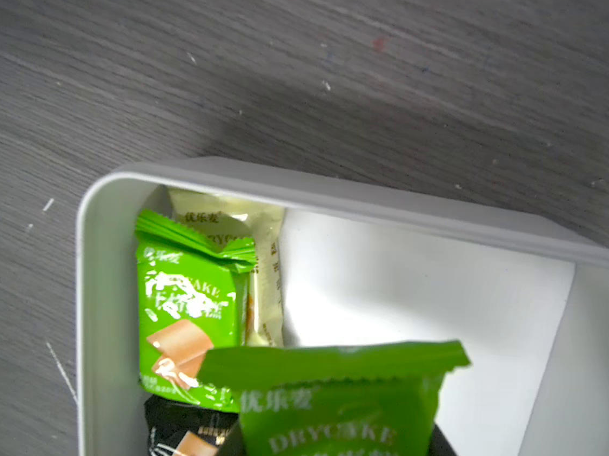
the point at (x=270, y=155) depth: 17 centimeters
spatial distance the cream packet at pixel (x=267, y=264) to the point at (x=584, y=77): 14 centimeters
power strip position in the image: no power strip visible
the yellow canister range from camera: not in the image
